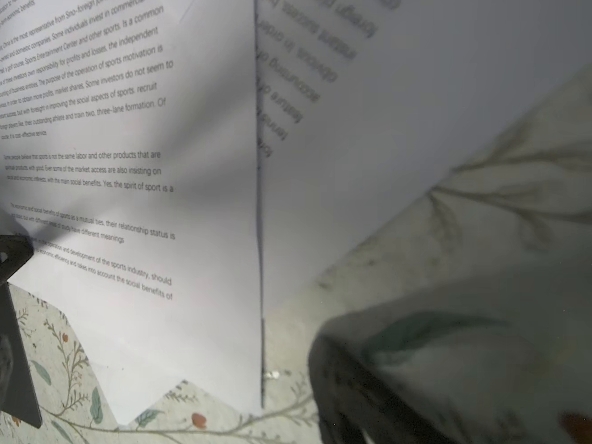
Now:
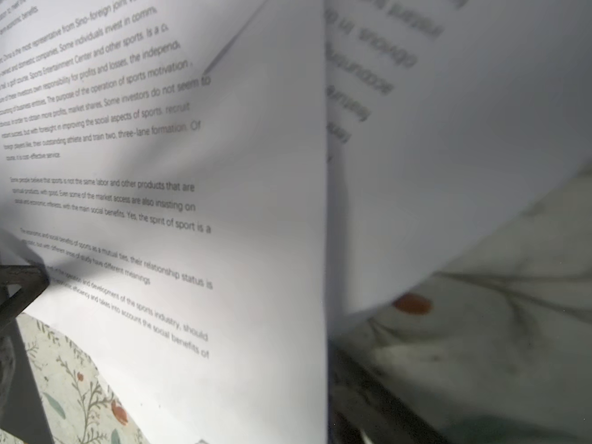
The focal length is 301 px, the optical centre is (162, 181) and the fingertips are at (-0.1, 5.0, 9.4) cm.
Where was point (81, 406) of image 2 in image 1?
[65, 369]
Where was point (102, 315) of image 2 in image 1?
[81, 277]
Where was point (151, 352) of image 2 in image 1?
[123, 304]
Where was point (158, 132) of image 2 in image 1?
[130, 109]
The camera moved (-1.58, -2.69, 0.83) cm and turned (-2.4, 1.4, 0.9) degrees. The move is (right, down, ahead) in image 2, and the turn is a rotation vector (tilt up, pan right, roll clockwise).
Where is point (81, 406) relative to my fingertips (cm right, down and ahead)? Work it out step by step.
Match in image 1: (65, 369)
Lens distortion: small
With the camera's turn undone = (65, 369) rotated by (2.4, -1.4, -0.9) degrees = (62, 355)
Parallax in y = 355 - 406 = -51 px
Pixels from centre = 355 - 181 = 174 px
Depth = (focal length × move down - pixels from centre × move ahead) / parallax = (301 × (-2.69) - 174 × 0.83) / (-51) = (-809.69 - 144.42) / (-51) = -954.11 / (-51) = 18.7 cm
Right of the camera ≈ -5.0 cm
Down from the camera ≈ 13.1 cm
From the fingertips = (right, down, depth) - fingertips = (-5.0, 13.1, 18.7) - (-0.1, 5.0, 9.4) = (-4.9, 8.1, 9.3) cm
Between the fingers? no
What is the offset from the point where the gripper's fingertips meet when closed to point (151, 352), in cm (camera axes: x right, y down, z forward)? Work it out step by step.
Match in image 1: (123, 304)
Lens distortion: small
With the camera's turn undone = (123, 304) rotated by (2.4, -1.4, -0.9) degrees = (118, 291)
Parallax in y = 291 - 352 = -61 px
Pixels from centre = 291 - 181 = 110 px
Depth = (focal length × move down - pixels from centre × move ahead) / parallax = (301 × (-2.69) - 110 × 0.83) / (-61) = (-809.69 - 91.3) / (-61) = -900.99 / (-61) = 14.8 cm
Right of the camera ≈ -0.5 cm
Down from the camera ≈ 7.9 cm
From the fingertips = (right, down, depth) - fingertips = (-0.5, 7.9, 14.8) - (-0.1, 5.0, 9.4) = (-0.4, 2.9, 5.4) cm
Between the fingers? no
